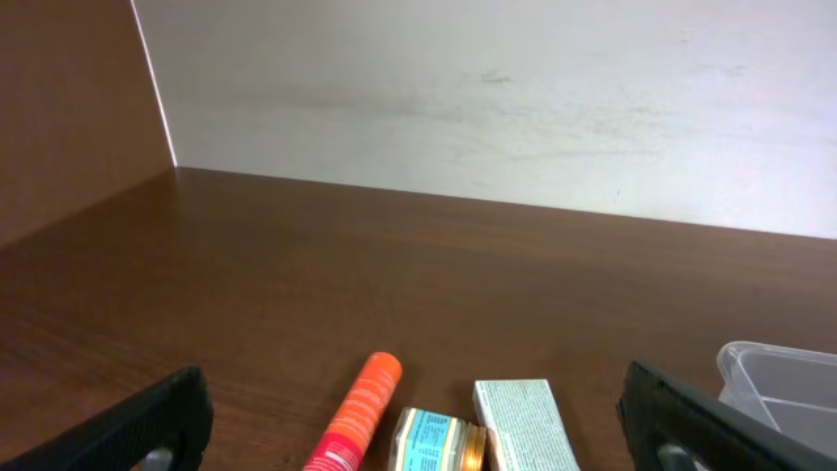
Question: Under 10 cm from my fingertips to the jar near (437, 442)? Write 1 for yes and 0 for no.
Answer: 0

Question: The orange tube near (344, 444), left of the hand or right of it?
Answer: left

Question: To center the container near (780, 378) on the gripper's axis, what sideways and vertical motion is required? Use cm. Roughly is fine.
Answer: right 24 cm, down 13 cm

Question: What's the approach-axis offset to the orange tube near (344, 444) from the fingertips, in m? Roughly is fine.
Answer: about 0.10 m

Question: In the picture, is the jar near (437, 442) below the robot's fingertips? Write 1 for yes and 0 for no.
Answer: 1

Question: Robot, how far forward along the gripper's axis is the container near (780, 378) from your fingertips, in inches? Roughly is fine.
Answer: about 5 in

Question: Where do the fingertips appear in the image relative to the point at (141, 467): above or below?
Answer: above

